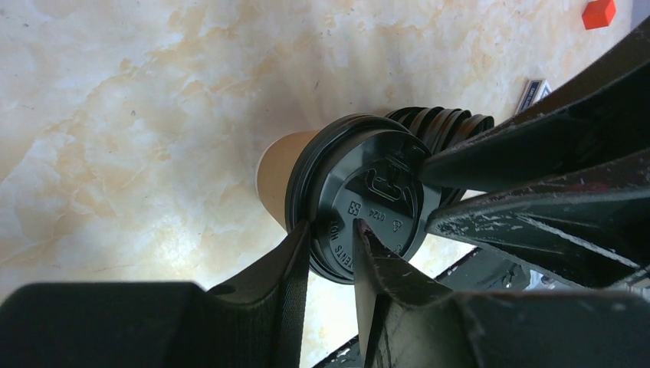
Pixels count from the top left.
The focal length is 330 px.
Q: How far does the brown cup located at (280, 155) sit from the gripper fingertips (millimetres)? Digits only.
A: 75
